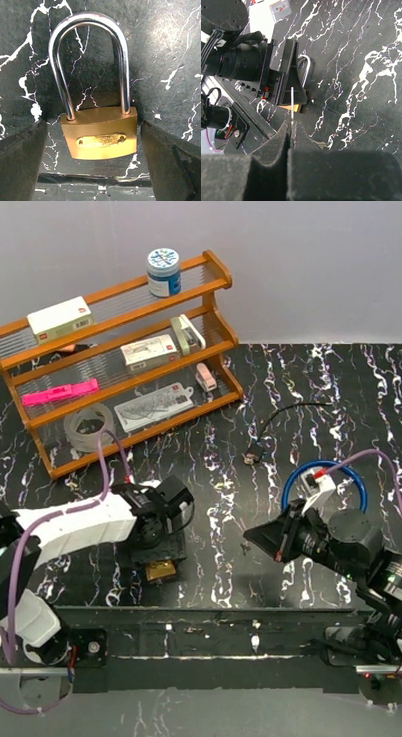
How far is the brass padlock at (99, 132) displaced sideways from the gripper fingers? Answer: Right by 0.5 centimeters
